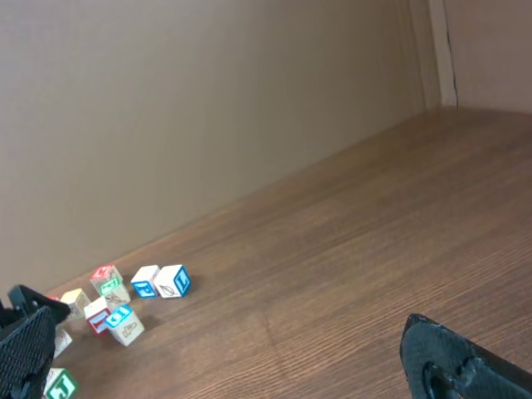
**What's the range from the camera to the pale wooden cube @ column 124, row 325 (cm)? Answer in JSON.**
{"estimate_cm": 41.0}

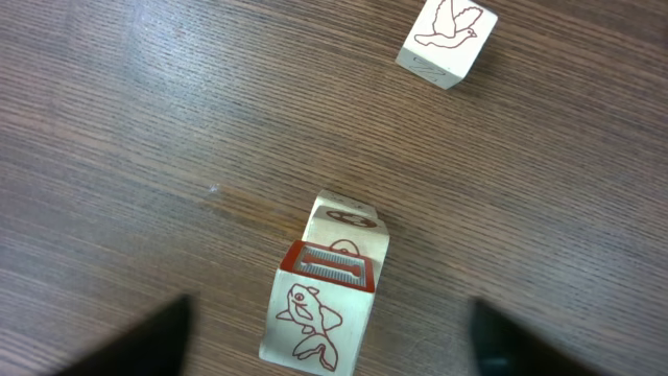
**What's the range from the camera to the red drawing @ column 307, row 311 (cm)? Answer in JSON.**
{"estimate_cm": 10.1}

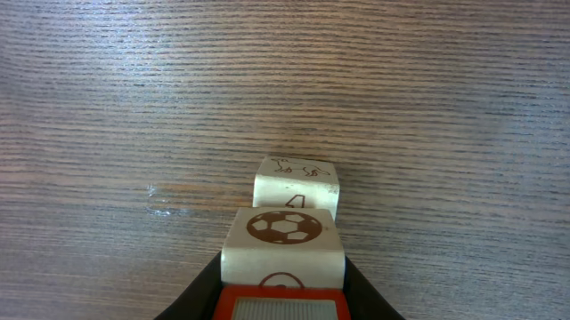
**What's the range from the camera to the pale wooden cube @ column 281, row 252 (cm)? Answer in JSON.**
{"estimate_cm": 7.3}

